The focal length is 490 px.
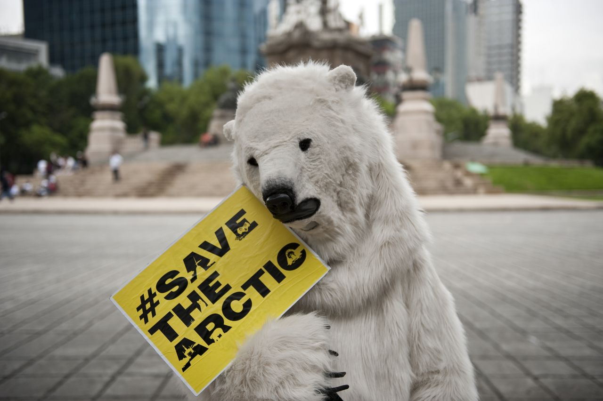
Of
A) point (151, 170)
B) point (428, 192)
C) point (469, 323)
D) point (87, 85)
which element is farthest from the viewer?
point (87, 85)

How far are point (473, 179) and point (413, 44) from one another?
8.81 meters

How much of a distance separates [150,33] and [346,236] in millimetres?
73758

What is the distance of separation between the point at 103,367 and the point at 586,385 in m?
3.15

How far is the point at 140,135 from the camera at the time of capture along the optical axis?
34.1 m

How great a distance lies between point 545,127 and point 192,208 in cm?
4819

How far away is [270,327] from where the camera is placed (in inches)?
49.7

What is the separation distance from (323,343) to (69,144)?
160ft

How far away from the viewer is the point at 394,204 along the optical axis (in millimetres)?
1419

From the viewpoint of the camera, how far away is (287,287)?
134cm

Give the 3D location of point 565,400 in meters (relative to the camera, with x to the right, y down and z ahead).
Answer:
(1.54, 1.17, 2.86)

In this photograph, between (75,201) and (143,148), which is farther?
(143,148)

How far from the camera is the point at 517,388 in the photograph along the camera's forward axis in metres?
3.02

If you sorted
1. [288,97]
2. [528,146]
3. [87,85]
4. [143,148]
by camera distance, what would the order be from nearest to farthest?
[288,97] → [143,148] → [87,85] → [528,146]

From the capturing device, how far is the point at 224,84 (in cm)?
5259

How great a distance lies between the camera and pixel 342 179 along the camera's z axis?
4.51 ft

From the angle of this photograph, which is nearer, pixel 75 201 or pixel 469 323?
pixel 469 323

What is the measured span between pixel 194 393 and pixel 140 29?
74167 mm

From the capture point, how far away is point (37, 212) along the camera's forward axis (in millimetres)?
16156

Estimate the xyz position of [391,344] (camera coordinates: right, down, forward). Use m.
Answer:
(0.26, 0.41, 1.41)

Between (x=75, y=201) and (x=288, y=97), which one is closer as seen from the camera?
(x=288, y=97)

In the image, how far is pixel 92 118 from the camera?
47.8 meters

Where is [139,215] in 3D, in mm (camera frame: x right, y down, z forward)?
(-4793, 452, 14438)
